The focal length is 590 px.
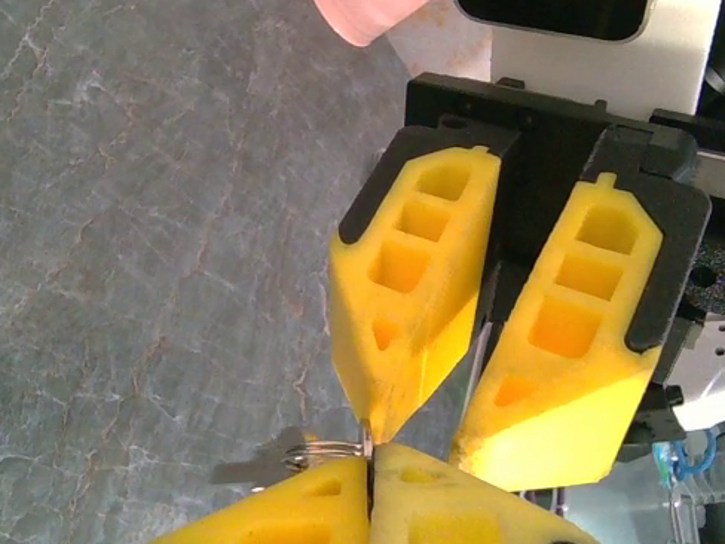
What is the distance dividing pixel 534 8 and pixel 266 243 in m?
0.25

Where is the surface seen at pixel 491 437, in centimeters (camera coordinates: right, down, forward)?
(2.0, 2.6, 9.2)

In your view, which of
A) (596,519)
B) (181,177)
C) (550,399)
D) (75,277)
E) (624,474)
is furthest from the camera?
(624,474)

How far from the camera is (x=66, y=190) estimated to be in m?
0.27

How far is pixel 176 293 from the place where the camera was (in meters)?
0.29

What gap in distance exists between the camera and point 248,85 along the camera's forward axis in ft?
1.28

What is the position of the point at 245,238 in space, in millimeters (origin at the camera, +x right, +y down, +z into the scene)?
(-68, -20, 342)

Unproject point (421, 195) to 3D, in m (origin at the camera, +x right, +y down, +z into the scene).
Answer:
(0.013, -0.016, 0.125)

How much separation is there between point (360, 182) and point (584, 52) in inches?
12.77

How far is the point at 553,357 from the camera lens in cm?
9.8

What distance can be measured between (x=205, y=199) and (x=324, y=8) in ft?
0.83

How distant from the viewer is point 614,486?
65.4 cm

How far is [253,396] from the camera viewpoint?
0.31 m

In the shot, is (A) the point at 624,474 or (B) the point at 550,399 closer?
(B) the point at 550,399

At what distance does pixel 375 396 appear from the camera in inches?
3.97

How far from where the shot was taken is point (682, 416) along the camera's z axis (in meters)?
0.38

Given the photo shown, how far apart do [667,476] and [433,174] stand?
0.80m

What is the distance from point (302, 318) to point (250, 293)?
0.04 metres

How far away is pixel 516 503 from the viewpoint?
0.07 m

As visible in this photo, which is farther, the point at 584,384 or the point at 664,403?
the point at 664,403

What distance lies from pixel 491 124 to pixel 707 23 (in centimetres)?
5.0

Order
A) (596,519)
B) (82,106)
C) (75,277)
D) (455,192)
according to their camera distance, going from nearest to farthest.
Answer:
1. (455,192)
2. (75,277)
3. (82,106)
4. (596,519)

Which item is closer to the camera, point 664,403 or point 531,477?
point 531,477
